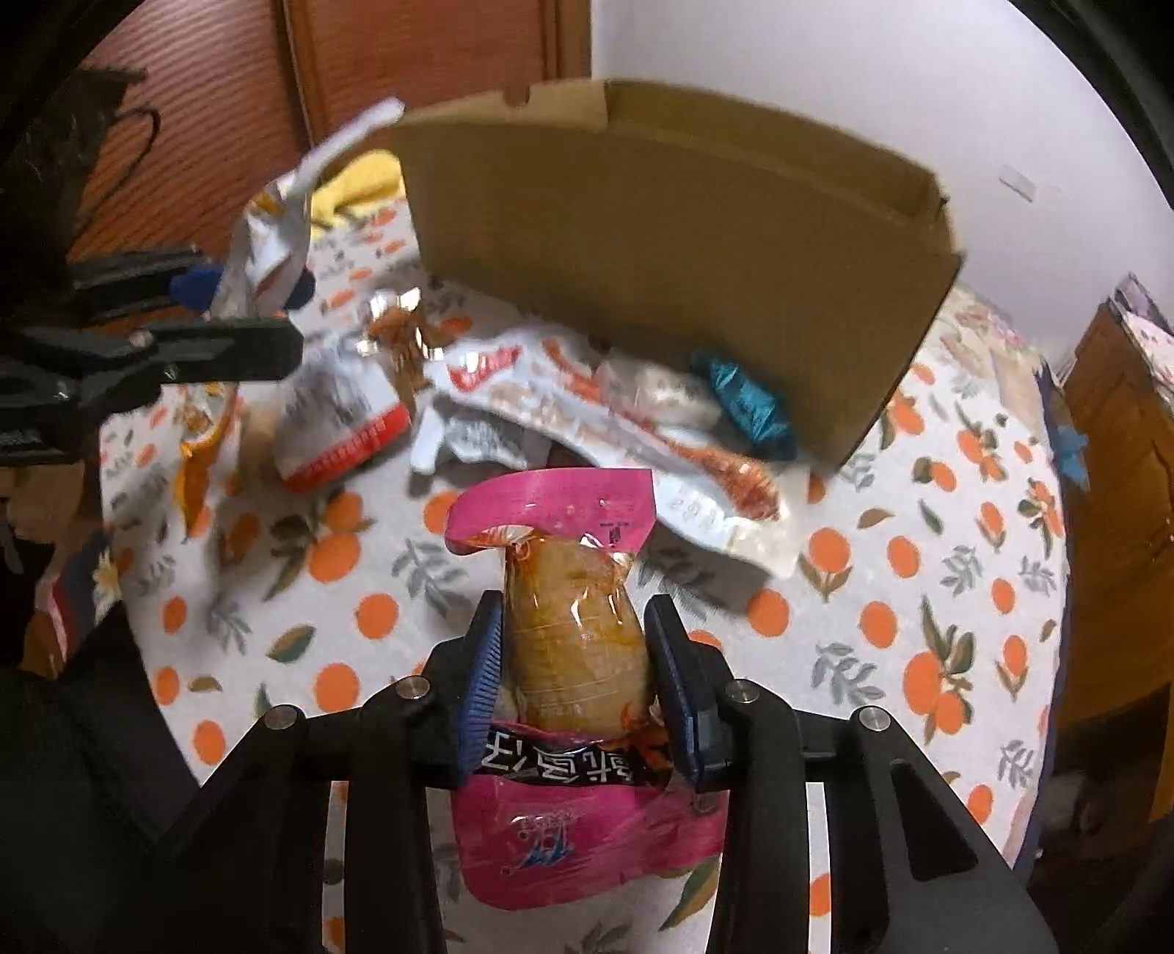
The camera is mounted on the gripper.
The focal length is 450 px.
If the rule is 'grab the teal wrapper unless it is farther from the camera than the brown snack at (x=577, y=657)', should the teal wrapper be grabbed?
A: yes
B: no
B
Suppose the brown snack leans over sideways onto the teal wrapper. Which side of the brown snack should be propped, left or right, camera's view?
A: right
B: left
A
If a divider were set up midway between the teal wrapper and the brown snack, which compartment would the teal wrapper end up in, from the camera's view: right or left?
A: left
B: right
B
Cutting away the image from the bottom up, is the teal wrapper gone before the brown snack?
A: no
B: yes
A
